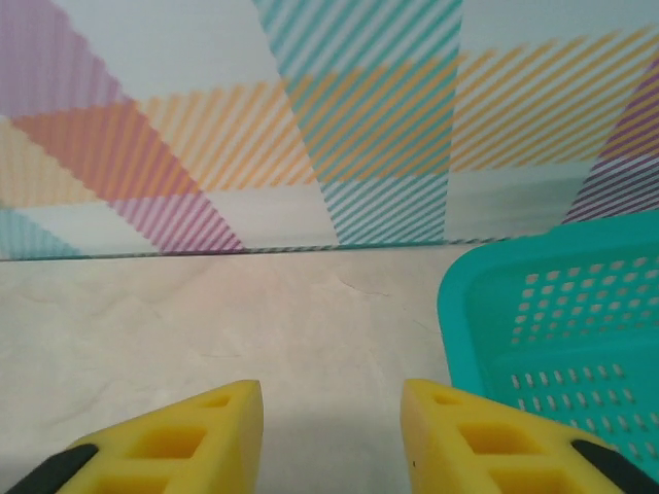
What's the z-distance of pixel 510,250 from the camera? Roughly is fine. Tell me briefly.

Maybe 204 millimeters.

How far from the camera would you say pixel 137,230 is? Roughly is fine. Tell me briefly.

Around 352 millimeters.

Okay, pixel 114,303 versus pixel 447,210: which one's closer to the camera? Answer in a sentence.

The closer one is pixel 447,210.

